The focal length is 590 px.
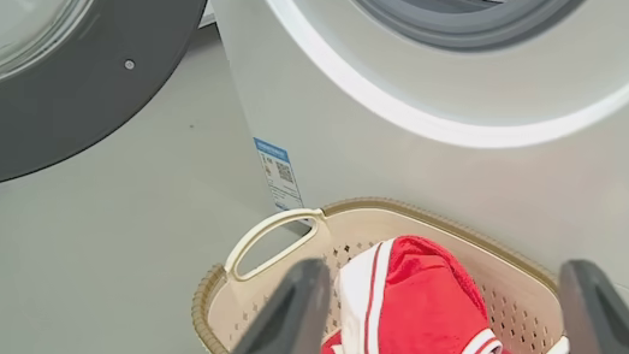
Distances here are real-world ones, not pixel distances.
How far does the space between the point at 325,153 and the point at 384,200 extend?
10.3cm

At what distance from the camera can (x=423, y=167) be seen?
533 millimetres

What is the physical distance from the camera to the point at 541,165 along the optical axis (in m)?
0.43

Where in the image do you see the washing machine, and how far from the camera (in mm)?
(615, 153), 385 mm

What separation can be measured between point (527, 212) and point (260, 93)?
1.088 ft

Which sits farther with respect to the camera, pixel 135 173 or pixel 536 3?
pixel 135 173

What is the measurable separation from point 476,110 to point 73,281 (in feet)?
1.93

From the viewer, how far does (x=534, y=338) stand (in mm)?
443

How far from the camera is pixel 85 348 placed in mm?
702

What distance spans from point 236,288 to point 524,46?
311 mm

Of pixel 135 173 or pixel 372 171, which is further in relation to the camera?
pixel 135 173

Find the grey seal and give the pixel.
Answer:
[422,18]

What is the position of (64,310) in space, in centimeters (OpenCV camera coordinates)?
(-30.5, 16.6, 76.8)

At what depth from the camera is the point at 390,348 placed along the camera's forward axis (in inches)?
16.65

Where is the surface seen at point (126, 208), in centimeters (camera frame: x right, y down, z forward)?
(-27.9, 5.3, 95.1)

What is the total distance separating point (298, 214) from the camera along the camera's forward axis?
563 millimetres

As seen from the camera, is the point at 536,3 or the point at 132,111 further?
the point at 132,111

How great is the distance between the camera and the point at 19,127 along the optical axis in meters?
0.53

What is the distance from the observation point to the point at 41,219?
3.186ft
